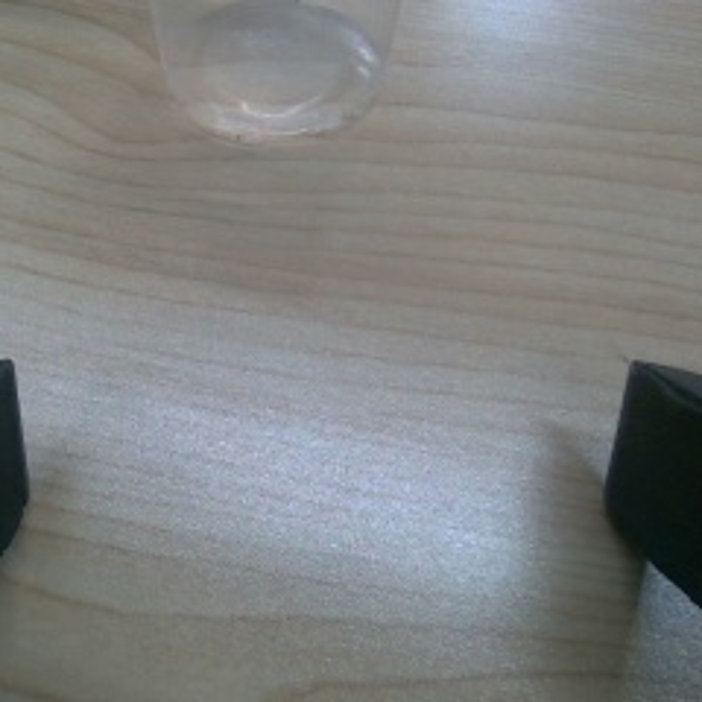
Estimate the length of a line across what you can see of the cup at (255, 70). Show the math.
True size ≈ 4.9 cm
Edge pixels: (165, 70), (381, 70)
Size in the image = 381 - 165 = 216 px
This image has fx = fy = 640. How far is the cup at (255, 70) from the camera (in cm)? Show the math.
Depth = focal length · true size / size in the image = 640 · 4.9 / 216 = 14.5 cm
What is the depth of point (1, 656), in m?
0.09
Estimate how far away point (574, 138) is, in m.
0.13
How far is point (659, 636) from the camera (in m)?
0.09
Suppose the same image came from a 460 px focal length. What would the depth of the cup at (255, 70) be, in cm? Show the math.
Depth = focal length · true size / size in the image = 460 · 4.9 / 216 = 10.4 cm
